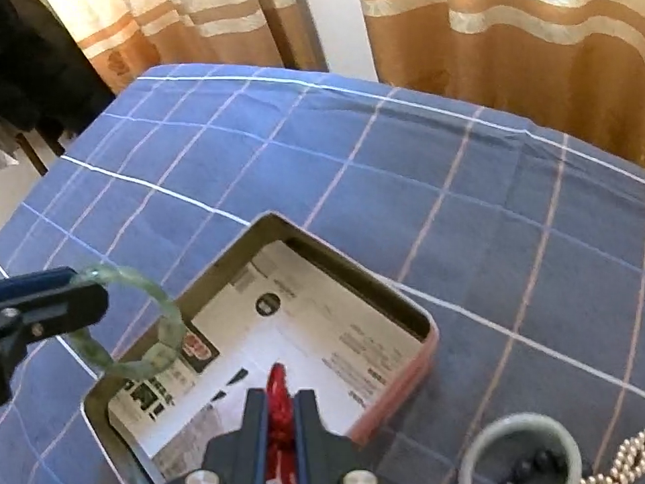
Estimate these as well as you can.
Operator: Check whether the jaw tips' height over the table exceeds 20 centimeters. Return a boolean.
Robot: False
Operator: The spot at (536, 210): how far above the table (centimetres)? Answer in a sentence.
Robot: Measured up from the table, the spot at (536, 210) is at 0 centimeters.
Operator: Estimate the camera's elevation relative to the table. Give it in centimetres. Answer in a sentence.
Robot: The lens's height over the table is 25 centimeters.
